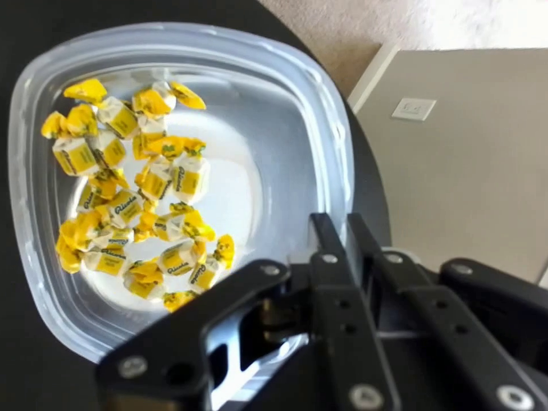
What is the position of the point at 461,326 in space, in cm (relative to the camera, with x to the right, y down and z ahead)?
(4.0, 2.6, 9.2)

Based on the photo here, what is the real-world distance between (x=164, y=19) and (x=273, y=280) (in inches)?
11.78

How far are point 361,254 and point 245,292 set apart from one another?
48mm

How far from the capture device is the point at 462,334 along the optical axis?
88 millimetres

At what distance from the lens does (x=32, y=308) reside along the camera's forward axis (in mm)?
348

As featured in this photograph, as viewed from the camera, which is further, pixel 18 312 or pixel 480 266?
pixel 18 312

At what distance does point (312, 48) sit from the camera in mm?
1177

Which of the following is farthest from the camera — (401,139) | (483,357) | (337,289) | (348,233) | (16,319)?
(401,139)

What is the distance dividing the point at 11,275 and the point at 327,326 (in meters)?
0.33

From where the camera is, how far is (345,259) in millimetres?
131

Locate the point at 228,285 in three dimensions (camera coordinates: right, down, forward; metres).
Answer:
(-0.012, 0.022, 0.114)

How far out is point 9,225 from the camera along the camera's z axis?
0.32 m

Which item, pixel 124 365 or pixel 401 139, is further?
pixel 401 139

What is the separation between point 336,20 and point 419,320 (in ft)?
4.06

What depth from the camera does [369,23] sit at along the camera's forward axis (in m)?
1.26

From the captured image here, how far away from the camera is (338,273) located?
0.395 ft

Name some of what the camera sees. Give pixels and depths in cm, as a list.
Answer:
- yellow substance (124,212): 21.4 cm

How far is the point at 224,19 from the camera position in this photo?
14.68 inches
